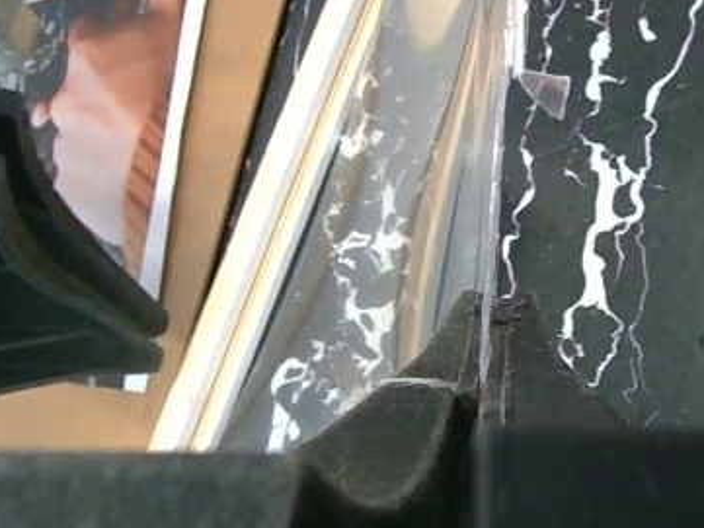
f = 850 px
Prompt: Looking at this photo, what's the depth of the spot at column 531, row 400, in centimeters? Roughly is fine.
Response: 9

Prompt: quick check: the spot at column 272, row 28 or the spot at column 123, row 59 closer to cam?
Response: spot at column 272, row 28

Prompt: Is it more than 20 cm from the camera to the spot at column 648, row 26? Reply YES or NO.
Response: YES

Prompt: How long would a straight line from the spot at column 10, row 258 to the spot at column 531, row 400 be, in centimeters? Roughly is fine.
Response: 27

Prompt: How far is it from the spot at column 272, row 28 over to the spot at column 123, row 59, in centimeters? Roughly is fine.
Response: 11

